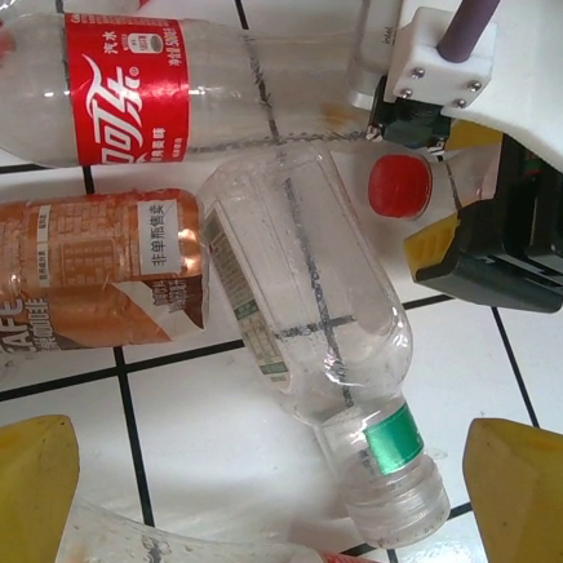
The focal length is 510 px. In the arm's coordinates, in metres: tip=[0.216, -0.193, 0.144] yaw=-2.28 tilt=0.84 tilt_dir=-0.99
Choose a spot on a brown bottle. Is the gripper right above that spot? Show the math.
Brown bottle: at (94, 271)
Going straight down, the gripper lands at: (173, 438)
Gap right in the picture: about -0.038 m
Gap up in the picture: about 0.053 m
Picture right, in the arm's axes = (cos(yaw), sin(yaw)) = (cos(-2.28), sin(-2.28)) = (-0.651, -0.759)
Picture up, in the arm's axes = (-sin(yaw), cos(yaw)) = (0.759, -0.651)
Move = gap right * picture right + gap up * picture up = -0.038 * (-0.651, -0.759) + 0.053 * (0.759, -0.651) = (0.065, -0.006) m
Target = tip + move = (0.216, -0.193) + (0.065, -0.006) = (0.281, -0.199) m
Distance to move = sqrt(0.065^2 + (-0.006)^2) = 0.065 m
Lined up (within 0.02 m)? 0.065 >= 0.02, so no
